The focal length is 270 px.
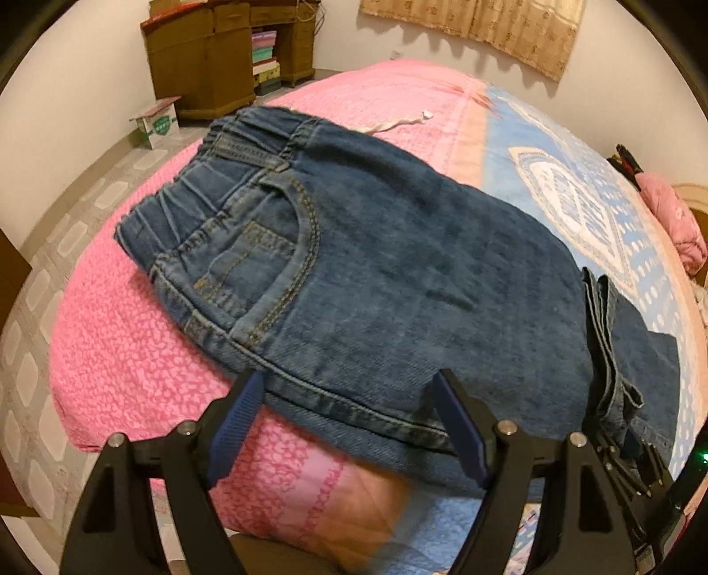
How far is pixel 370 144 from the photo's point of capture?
0.174m

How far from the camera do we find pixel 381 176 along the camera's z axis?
0.175 m

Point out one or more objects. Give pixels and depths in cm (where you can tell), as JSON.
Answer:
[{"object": "bed", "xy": [132, 354], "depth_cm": 13.7}, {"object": "wooden cabinet", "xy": [221, 57]}, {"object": "elastic waistband", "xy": [230, 159], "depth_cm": 15.8}, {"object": "jeans", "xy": [398, 274], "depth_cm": 15.6}]

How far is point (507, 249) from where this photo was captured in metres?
0.190

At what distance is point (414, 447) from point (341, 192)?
15.6 centimetres

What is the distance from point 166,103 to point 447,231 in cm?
169.3

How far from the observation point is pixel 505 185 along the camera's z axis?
0.994 feet

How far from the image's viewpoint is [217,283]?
0.132 metres

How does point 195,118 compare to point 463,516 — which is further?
point 195,118

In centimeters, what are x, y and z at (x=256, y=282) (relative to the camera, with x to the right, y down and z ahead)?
(-4.7, -1.0, 13.7)

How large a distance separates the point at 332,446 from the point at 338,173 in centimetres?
17.1

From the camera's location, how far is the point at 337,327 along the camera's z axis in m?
0.135

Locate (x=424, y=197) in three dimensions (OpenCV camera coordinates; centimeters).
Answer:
(5.6, -7.4, 17.9)

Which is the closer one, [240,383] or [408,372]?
[240,383]

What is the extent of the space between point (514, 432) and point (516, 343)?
0.112 metres

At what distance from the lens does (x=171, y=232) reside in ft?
0.433

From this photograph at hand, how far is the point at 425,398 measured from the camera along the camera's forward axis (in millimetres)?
129
